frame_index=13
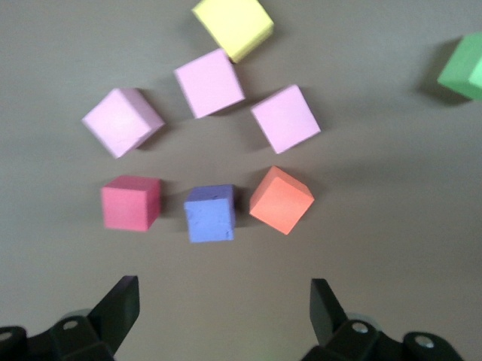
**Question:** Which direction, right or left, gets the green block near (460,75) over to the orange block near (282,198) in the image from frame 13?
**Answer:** left

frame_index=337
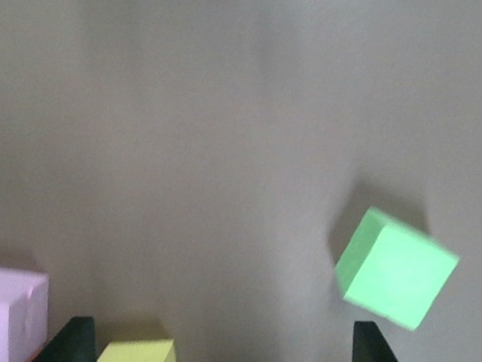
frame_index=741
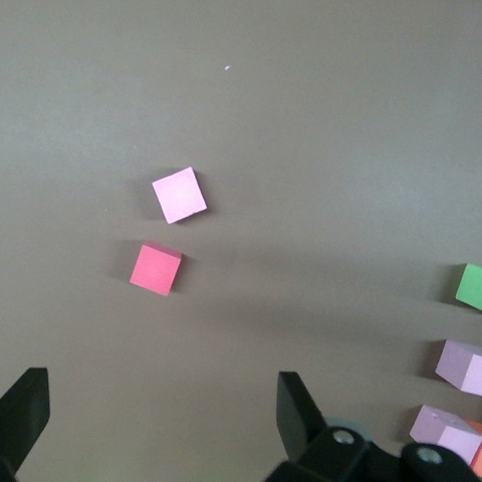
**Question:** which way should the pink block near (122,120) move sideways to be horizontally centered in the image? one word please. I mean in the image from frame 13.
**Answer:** right

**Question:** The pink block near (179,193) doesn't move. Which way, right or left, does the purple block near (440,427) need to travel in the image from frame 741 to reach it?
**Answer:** left

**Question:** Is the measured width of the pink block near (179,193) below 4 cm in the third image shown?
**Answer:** no

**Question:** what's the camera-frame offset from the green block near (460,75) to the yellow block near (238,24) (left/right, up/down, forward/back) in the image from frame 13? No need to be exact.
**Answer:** left by 26 cm, then up by 5 cm, then back by 2 cm

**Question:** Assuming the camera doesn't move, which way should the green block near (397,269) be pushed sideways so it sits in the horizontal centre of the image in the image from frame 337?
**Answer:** left

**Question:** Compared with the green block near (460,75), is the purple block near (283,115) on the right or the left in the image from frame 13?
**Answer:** left

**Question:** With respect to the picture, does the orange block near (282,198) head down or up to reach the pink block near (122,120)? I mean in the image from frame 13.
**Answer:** up

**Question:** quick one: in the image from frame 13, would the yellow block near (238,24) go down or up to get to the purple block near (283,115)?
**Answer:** down

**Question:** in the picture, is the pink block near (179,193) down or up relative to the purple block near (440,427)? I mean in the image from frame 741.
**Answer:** up

